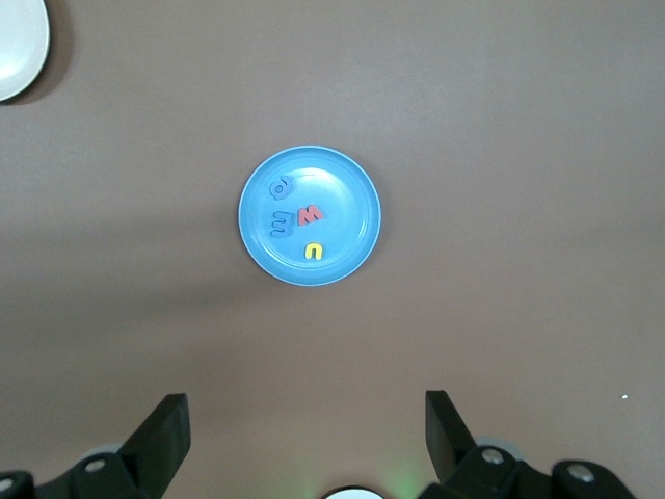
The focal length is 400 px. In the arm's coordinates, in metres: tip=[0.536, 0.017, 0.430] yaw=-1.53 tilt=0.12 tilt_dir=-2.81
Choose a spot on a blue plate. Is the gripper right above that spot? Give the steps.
Blue plate: at (310, 207)
Where the gripper would land: (313, 225)
Gap right in the picture ~ -0.004 m
Gap up in the picture ~ 0.026 m
Picture right, in the arm's axes = (cos(yaw), sin(yaw)) = (cos(-1.53), sin(-1.53)) = (0.041, -0.999)
Picture up, in the arm's axes = (-sin(yaw), cos(yaw)) = (0.999, 0.041)
Move = gap right * picture right + gap up * picture up = -0.004 * (0.041, -0.999) + 0.026 * (0.999, 0.041) = (0.026, 0.005) m
Goal = tip + move = (0.536, 0.017) + (0.026, 0.005) = (0.562, 0.022) m
Distance to move = sqrt(0.026**2 + 0.005**2) = 0.026 m
Lined up (within 0.02 m)? 0.026 >= 0.02, so no
